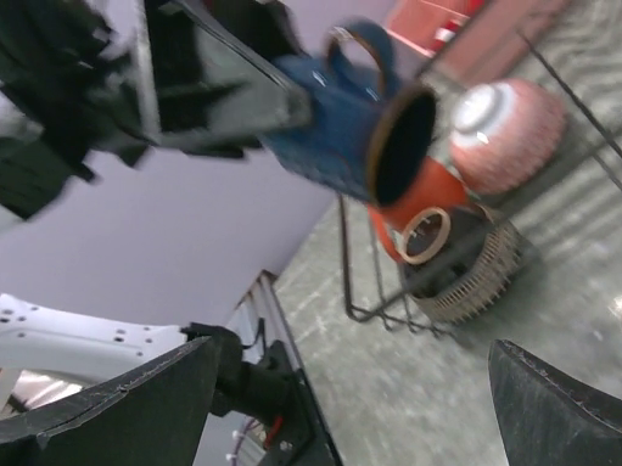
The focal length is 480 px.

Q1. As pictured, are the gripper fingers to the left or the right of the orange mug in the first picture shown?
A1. Left

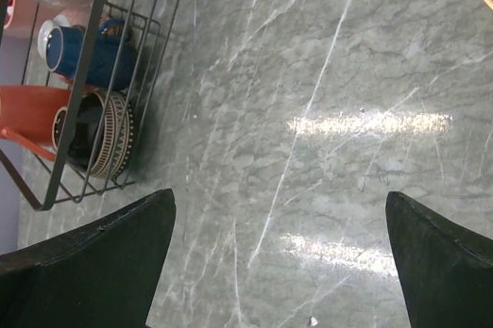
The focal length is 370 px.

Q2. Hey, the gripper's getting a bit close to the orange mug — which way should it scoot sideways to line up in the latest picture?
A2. Left

